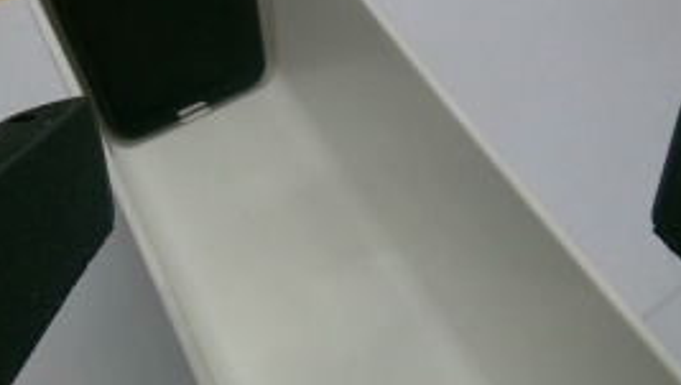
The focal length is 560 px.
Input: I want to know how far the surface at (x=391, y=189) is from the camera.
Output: around 21.9 centimeters
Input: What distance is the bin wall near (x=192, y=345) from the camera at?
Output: around 12.3 centimeters
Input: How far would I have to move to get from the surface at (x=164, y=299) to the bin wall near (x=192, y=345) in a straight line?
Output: around 1.2 centimeters
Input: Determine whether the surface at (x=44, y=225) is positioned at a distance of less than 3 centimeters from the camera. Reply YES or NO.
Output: NO
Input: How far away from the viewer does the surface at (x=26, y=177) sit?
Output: around 7.0 centimeters
